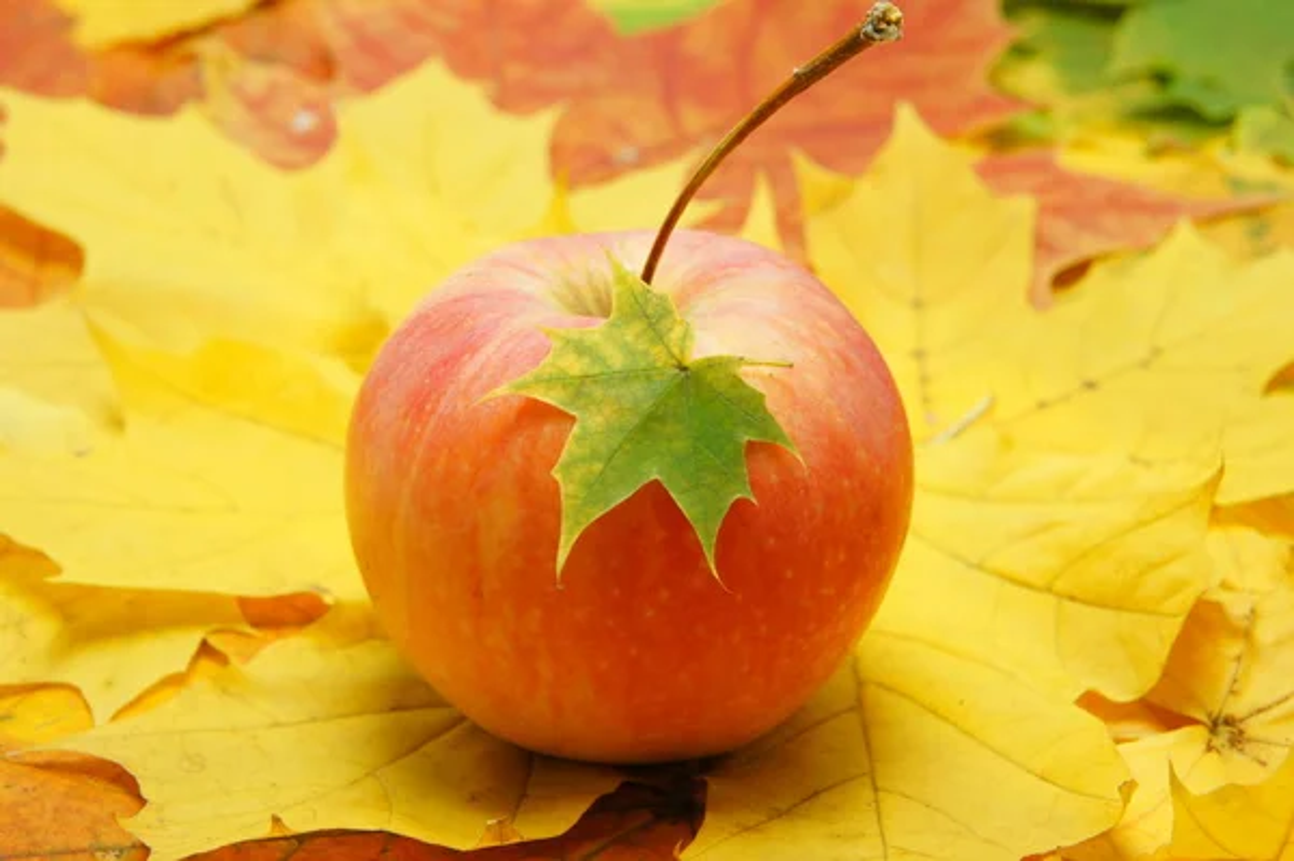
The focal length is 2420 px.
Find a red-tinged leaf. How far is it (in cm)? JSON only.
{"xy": [1092, 214], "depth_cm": 46.8}
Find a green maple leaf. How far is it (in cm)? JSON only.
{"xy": [648, 415], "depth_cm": 29.8}
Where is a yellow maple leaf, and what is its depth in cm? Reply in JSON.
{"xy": [1057, 486], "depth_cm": 36.1}
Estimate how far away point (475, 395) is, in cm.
31.2
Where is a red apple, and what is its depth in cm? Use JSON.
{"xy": [643, 551], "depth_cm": 30.5}
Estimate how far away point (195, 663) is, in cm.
35.9
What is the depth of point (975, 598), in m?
0.35
